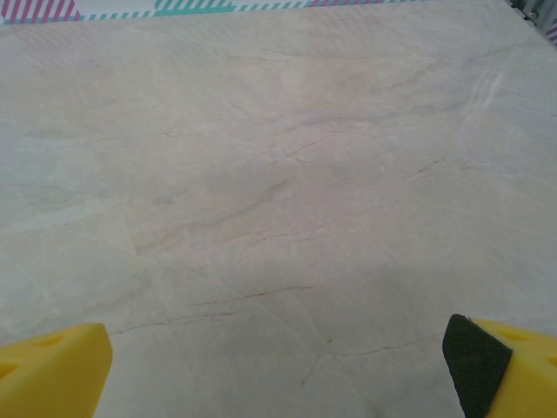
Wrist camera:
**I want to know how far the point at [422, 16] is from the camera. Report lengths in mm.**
337 mm

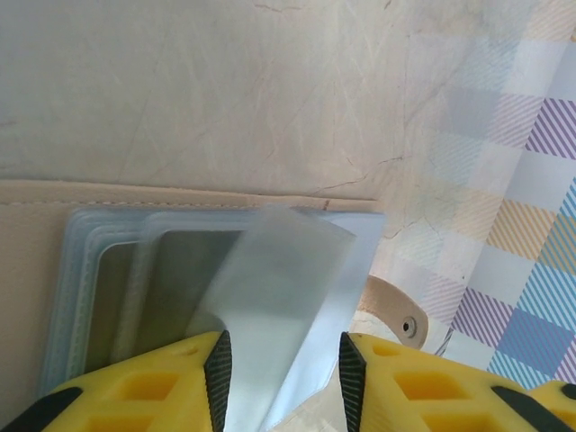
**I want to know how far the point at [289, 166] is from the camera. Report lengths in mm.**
111 mm

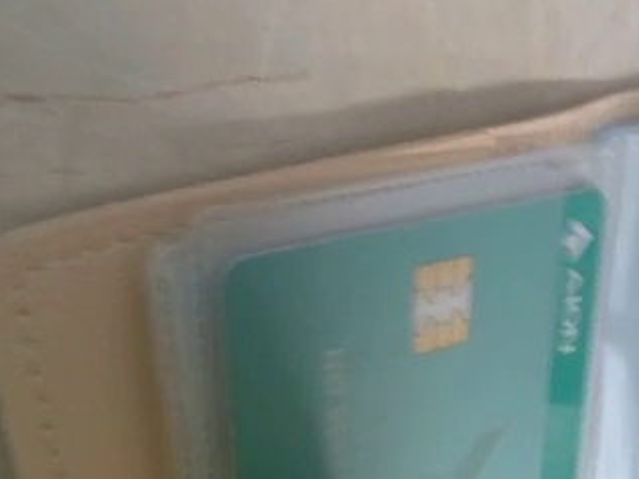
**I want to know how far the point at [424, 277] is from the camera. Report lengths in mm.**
96 mm

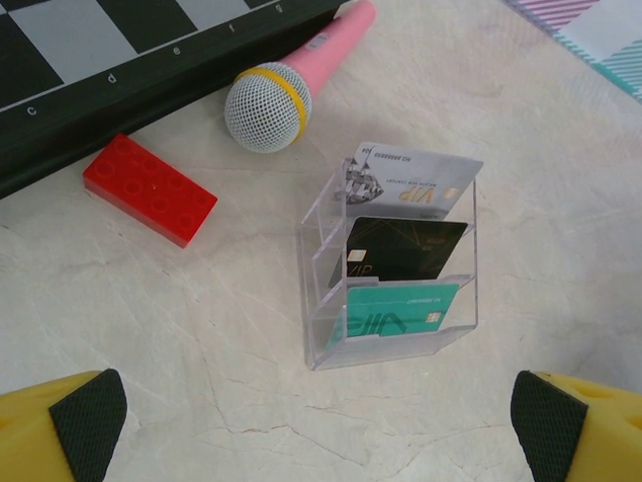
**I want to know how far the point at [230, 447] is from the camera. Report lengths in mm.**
219 mm

